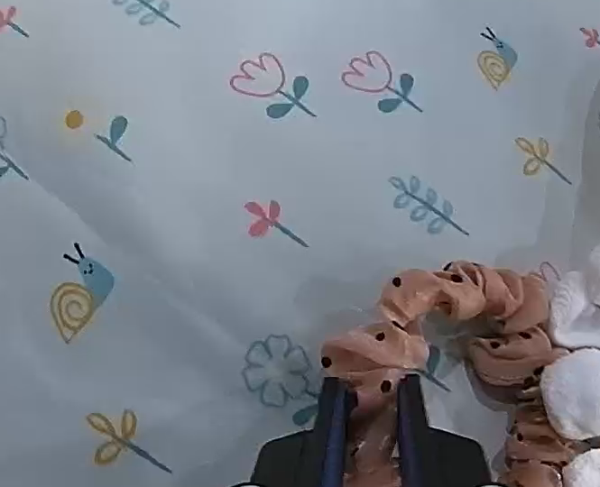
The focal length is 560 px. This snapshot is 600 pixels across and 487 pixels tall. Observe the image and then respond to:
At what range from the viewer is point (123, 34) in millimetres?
139

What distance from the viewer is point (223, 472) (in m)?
0.12

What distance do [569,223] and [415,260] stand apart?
52mm

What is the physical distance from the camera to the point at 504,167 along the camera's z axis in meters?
0.15

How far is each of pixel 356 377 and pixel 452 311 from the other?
1.05 inches

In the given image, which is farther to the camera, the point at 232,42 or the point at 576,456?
the point at 232,42

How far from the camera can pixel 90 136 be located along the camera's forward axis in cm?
13.1

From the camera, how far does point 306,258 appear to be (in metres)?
0.13

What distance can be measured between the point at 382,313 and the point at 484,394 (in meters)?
0.04

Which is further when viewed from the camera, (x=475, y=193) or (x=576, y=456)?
(x=475, y=193)

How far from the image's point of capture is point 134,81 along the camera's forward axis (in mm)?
136

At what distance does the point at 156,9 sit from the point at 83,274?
7.5 cm

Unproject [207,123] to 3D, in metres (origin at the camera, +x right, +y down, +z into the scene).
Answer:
(-0.024, -0.030, 0.137)

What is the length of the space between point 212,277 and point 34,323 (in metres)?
0.04

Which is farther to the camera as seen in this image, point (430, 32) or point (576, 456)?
point (430, 32)

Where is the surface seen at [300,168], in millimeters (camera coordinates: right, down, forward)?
(0, -19, 139)

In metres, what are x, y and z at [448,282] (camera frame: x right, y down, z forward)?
(0.033, 0.009, 0.121)

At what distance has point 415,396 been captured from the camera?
108mm

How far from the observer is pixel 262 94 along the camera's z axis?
0.464 ft

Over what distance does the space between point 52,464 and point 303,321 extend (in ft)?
0.23

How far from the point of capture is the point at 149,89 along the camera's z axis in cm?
13.6
